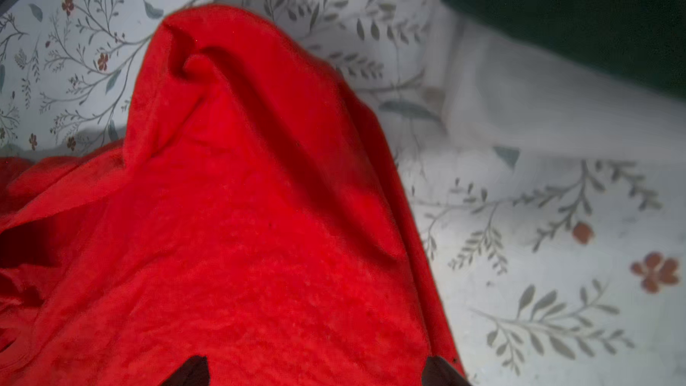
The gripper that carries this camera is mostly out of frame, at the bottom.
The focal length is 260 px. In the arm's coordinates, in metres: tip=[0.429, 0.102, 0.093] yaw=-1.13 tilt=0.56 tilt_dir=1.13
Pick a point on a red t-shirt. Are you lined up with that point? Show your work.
Red t-shirt: at (226, 239)
Going straight down, the gripper lands at: (359, 301)
Gap right in the picture ≈ -0.106 m
Gap up in the picture ≈ 0.035 m
Picture right, in the arm's axes = (cos(yaw), sin(yaw)) = (cos(-1.13), sin(-1.13)) = (0.427, -0.904)
Picture up, in the arm's axes = (-sin(yaw), cos(yaw)) = (0.904, 0.427)
Move = gap right * picture right + gap up * picture up = -0.106 * (0.427, -0.904) + 0.035 * (0.904, 0.427) = (-0.014, 0.111) m
Goal = tip + move = (0.429, 0.102) + (-0.014, 0.111) = (0.415, 0.213) m
Distance to move = sqrt((-0.014)^2 + 0.111^2) = 0.112 m
Lined up (within 0.02 m)? 0.112 >= 0.02, so no
